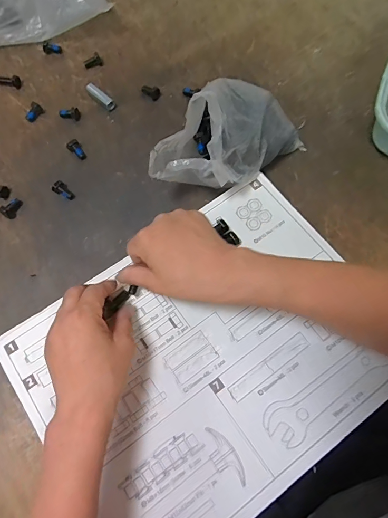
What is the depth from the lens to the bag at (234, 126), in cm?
40.0
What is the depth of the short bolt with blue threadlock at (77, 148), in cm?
47.0
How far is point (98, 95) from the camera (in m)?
0.493
